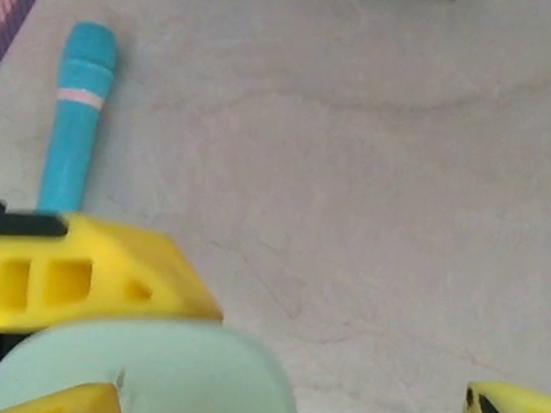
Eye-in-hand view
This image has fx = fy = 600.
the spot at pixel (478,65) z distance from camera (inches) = 14
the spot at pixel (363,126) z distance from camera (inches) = 15
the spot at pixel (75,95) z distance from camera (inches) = 19
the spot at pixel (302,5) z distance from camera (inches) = 17
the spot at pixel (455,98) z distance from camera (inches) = 14
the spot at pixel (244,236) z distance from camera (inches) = 16
